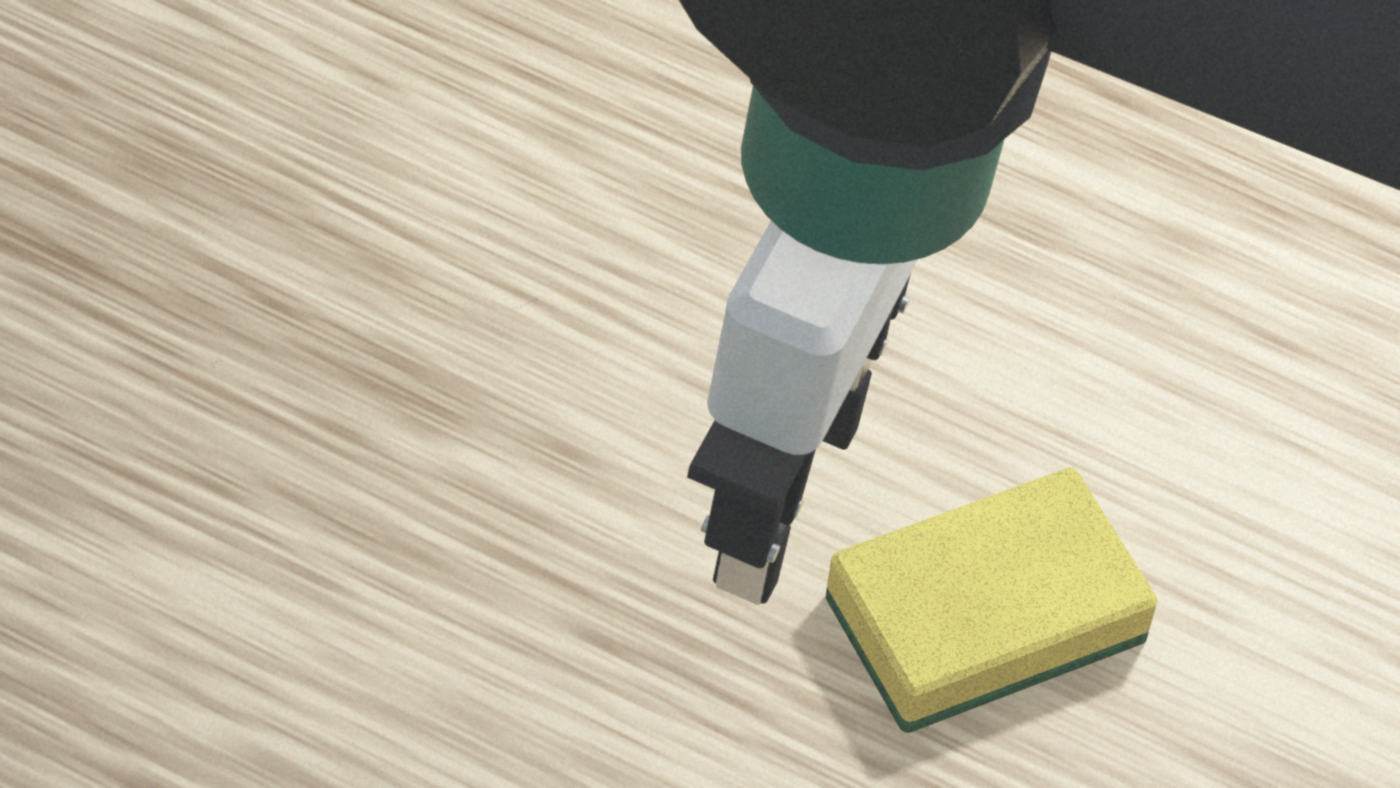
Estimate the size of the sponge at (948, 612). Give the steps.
Real size: about 9.5 cm
Opposite edges: (854, 649), (1124, 546)
Apparent size = sqrt((1124 - 854)^2 + (649 - 546)^2) = 289 px
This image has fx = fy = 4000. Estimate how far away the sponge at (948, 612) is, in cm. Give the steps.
Depth = focal length * real size / apparent size = 4000 * 9.5 / 289 = 131.5 cm
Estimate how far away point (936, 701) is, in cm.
128.1
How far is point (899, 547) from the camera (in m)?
1.30
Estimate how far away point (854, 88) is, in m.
0.83
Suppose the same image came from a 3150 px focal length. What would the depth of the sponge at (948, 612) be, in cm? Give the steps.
Depth = focal length * real size / apparent size = 3150 * 9.5 / 289 = 103.5 cm
